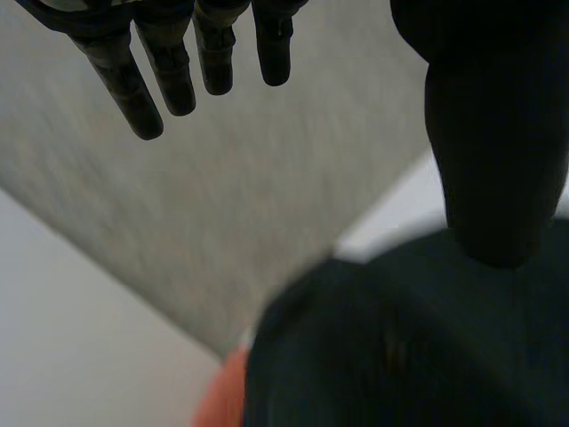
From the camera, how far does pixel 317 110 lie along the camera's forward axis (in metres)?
0.568

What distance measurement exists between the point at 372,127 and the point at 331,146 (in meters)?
0.079

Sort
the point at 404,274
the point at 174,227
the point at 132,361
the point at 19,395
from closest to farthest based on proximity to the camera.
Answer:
the point at 404,274 < the point at 19,395 < the point at 132,361 < the point at 174,227

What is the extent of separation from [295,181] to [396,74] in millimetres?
244

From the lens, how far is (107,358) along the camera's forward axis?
0.453m

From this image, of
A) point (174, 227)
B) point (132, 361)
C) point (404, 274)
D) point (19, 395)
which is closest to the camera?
point (404, 274)

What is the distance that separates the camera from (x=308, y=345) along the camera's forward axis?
28.6 centimetres

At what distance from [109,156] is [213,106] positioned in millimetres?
175

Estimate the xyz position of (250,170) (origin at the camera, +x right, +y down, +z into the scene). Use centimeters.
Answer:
(-5.7, -7.5, 56.9)

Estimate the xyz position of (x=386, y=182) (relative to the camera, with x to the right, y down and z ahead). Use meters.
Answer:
(0.178, -0.059, 0.614)

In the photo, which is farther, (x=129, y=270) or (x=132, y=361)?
(x=129, y=270)

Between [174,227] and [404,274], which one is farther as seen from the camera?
[174,227]

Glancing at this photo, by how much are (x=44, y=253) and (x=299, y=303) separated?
389 millimetres

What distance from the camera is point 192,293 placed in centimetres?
59.4

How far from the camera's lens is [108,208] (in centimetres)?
54.3

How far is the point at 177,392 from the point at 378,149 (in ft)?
1.606

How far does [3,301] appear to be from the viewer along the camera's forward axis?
41.7 centimetres

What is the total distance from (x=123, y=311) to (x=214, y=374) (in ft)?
0.566

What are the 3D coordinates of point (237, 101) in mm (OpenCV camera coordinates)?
(-74, -179, 544)

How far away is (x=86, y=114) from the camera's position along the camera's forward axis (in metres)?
0.511

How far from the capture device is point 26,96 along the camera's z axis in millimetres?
493

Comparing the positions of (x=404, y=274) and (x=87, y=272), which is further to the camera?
(x=87, y=272)

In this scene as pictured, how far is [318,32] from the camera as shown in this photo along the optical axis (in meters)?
0.544
